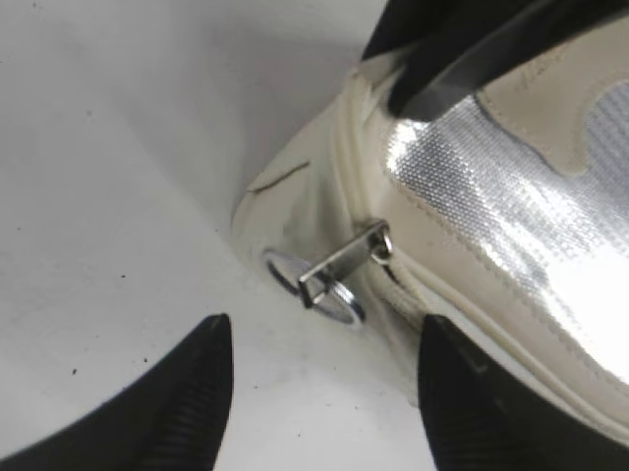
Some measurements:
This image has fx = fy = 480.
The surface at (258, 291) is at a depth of 0.240 m.
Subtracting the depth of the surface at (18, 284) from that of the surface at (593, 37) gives -0.055 m.
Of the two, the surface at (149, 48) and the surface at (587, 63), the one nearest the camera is the surface at (587, 63).
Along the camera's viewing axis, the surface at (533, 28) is 0.111 m out.
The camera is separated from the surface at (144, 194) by 0.227 m.
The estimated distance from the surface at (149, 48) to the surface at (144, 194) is 0.073 m.
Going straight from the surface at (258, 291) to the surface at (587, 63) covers 0.166 m.
